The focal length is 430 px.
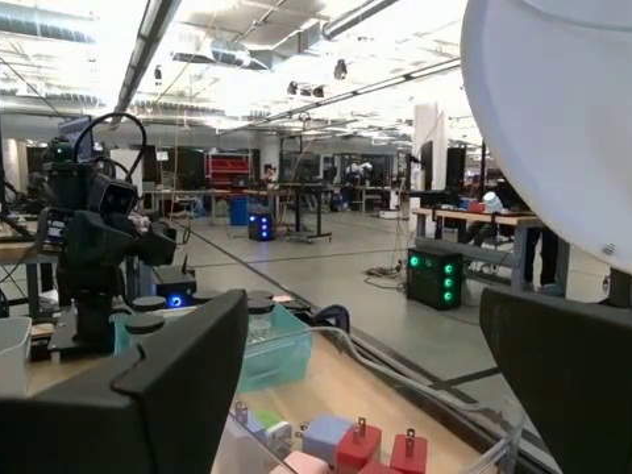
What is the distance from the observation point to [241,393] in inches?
22.29

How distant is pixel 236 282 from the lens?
4.443 meters

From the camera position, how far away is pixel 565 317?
7.7 cm

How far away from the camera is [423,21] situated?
4.875m

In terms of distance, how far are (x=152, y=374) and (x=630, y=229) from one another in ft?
0.722

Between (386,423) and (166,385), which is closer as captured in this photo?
(166,385)

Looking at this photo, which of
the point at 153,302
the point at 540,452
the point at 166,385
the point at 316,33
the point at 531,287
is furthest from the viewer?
the point at 316,33

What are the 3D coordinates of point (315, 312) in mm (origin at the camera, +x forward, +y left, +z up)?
(837, 1, -147)

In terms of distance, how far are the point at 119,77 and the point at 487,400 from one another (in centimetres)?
544.9

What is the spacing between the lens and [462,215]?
11.658ft

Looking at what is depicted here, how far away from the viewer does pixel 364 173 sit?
20.575 feet

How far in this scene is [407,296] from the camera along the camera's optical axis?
4035mm

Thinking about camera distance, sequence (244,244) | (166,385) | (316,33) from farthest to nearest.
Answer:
(244,244)
(316,33)
(166,385)

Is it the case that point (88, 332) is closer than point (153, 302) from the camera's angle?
No

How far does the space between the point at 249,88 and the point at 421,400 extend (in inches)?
237.60

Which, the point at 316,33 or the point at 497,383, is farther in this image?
the point at 316,33

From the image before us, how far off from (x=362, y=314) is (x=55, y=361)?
10.042 ft

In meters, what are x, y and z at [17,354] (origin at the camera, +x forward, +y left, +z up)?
(0.509, 0.349, -0.138)

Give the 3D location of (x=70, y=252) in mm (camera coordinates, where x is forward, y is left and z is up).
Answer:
(536, 304, -19)

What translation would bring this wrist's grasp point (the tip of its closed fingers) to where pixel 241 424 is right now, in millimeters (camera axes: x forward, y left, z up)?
(278, 81, -151)

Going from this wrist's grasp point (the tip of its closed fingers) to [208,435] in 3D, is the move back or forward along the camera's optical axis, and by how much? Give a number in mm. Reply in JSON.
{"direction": "back", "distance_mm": 27}

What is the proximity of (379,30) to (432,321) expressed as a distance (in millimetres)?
3679

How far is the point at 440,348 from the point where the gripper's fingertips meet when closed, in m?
2.967

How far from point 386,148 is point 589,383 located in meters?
6.532

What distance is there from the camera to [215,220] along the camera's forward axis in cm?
661.4

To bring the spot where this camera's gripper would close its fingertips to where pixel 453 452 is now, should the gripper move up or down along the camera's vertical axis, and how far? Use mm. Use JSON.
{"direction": "down", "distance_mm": 206}

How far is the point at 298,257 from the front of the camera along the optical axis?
5686 millimetres
